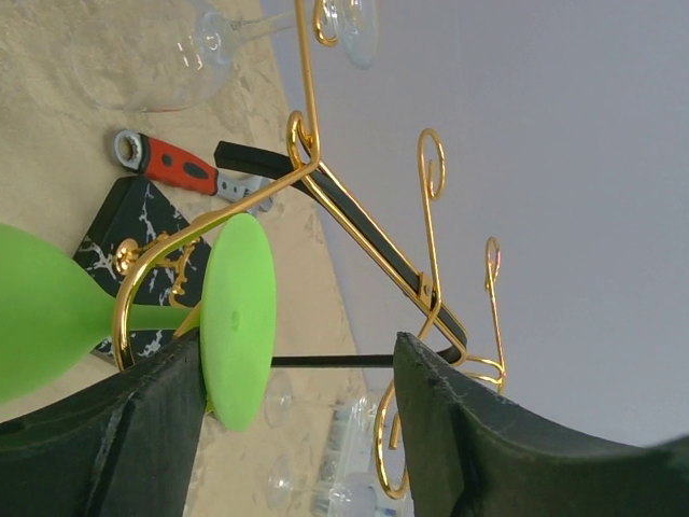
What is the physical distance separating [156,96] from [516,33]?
41.3 centimetres

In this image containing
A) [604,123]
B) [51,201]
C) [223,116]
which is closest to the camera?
[51,201]

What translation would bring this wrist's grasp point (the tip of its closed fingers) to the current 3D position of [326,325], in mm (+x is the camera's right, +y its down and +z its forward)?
(-18, 90, 646)

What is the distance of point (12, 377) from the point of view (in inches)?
5.54

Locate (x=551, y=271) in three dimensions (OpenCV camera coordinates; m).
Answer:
(0.312, 0.021, 0.708)

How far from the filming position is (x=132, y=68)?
0.375 m

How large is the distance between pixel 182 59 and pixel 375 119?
0.383 meters

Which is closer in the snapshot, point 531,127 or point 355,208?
point 355,208

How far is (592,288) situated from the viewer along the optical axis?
705mm

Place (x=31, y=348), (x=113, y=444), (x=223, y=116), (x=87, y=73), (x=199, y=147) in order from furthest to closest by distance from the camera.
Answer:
1. (x=223, y=116)
2. (x=199, y=147)
3. (x=87, y=73)
4. (x=31, y=348)
5. (x=113, y=444)

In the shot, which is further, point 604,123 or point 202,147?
point 604,123

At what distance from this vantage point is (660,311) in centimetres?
69.5

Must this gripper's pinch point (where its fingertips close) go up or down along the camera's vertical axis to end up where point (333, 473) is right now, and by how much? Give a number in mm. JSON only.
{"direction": "down", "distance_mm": 334}

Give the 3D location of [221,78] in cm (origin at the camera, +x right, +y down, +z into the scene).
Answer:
(-8.5, -12.3, 31.4)

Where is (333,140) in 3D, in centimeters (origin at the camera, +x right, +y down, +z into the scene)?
(-1.7, -17.3, 68.2)

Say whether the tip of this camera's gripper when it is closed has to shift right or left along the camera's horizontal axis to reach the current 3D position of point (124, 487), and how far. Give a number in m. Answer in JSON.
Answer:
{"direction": "left", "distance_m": 0.026}

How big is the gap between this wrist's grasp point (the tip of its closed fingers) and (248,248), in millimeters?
36

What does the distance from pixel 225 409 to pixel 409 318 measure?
2.417ft

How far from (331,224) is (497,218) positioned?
263mm

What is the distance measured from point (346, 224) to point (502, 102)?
430 millimetres

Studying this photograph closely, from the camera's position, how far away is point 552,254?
69.1 cm

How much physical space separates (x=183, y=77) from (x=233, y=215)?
0.197m

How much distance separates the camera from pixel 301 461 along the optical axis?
705 mm

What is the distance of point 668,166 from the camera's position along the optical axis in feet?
1.868

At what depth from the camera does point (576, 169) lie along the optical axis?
60.5cm

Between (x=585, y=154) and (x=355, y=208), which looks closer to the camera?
(x=355, y=208)

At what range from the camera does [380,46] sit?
582mm
